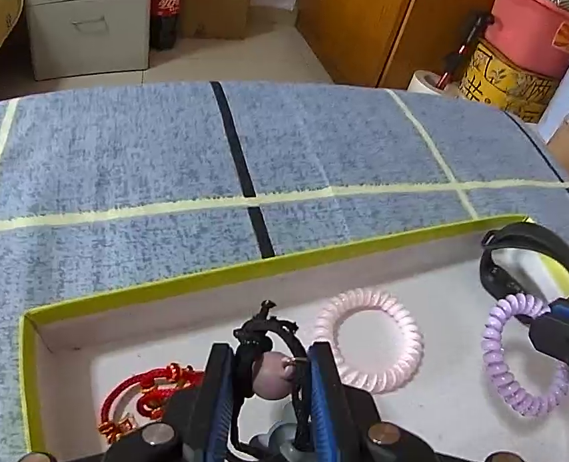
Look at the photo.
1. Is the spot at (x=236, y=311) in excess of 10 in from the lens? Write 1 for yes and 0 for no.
0
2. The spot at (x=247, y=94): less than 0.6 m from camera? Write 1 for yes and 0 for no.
1
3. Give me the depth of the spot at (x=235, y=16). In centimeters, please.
137.8 cm or so.
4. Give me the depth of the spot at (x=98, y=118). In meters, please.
Depth: 0.247 m.
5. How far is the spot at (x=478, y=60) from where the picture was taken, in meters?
It's 0.954 m away.
